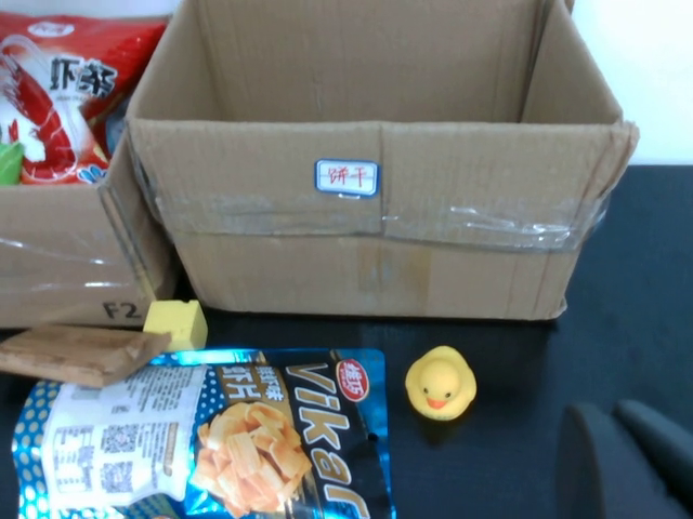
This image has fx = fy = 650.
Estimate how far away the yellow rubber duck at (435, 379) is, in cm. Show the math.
Actual size: about 4.6 cm
Edge pixels: (420, 357), (461, 414)
Apparent size = sqrt((461 - 420)^2 + (414 - 357)^2) = 70 px
Depth = focal length * actual size / apparent size = 650 * 4.6 / 70 = 42.7 cm
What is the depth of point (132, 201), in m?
0.43
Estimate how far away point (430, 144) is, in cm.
36.7
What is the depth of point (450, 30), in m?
0.53
